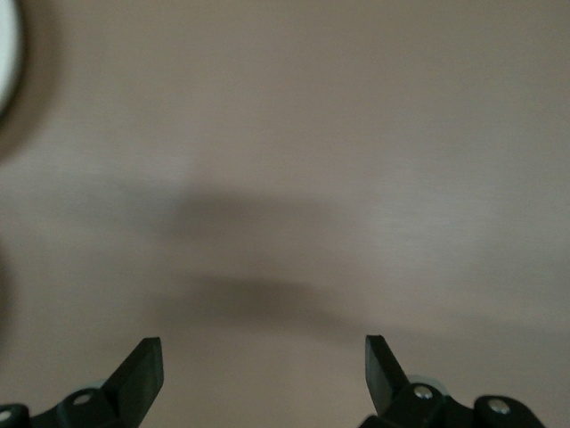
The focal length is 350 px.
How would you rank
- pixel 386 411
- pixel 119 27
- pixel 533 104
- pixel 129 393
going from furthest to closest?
pixel 119 27 > pixel 533 104 > pixel 129 393 > pixel 386 411

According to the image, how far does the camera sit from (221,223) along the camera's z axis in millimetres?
249

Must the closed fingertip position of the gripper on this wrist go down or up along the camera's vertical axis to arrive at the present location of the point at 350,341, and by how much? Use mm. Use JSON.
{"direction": "down", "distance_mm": 28}

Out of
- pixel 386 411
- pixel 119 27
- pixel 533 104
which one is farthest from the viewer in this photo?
pixel 119 27

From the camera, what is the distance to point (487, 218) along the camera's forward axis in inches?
9.21

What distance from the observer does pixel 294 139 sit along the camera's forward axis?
9.64 inches

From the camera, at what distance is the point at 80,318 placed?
25.6 cm

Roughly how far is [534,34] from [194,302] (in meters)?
0.30

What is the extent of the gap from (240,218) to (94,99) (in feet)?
0.47

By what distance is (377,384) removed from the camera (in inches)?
5.07

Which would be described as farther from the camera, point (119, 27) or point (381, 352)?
point (119, 27)

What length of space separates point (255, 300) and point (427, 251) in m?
0.12

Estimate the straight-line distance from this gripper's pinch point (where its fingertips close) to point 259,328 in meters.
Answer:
0.08

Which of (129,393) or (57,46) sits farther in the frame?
(57,46)

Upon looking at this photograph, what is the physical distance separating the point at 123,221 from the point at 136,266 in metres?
0.04

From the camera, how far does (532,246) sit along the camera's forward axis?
0.759 feet

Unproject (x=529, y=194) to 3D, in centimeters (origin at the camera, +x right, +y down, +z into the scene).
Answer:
(16.5, -1.4, 23.2)

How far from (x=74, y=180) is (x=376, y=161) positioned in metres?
0.22

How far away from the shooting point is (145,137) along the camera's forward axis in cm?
25.4

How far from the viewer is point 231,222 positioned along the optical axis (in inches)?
9.76

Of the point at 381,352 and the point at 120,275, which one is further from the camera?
the point at 120,275

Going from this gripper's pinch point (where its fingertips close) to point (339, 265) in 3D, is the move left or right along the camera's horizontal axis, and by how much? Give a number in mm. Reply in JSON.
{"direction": "right", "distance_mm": 48}

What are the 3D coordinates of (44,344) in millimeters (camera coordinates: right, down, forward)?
(-183, 98, 258)

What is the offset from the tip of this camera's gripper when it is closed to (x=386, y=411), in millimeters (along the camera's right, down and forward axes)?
(38, -7, -72)

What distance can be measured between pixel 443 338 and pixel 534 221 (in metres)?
0.10

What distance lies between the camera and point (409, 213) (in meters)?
0.24

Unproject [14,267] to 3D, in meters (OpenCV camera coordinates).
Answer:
(-0.208, 0.039, 0.261)
